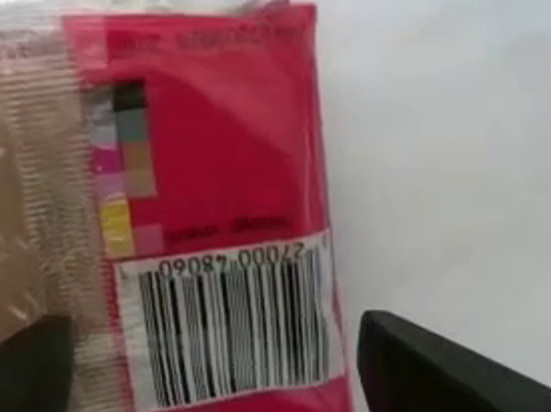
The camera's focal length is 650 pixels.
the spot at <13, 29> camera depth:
8.6 centimeters
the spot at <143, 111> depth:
9.0 centimeters
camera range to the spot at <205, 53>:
9.2 centimeters
